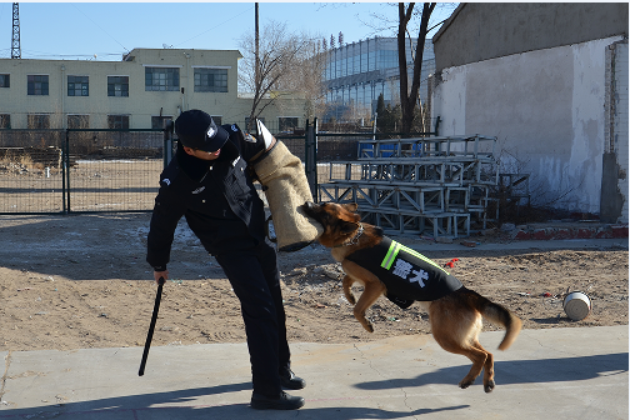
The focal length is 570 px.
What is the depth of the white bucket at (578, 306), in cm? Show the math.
Endpoints: (577, 290), (577, 321)
True size ≈ 30.4 cm
Apparent size = 321 - 290 = 31 px
Distance = focal length × true size / apparent size = 570 × 30.4 / 31 = 559.0 cm
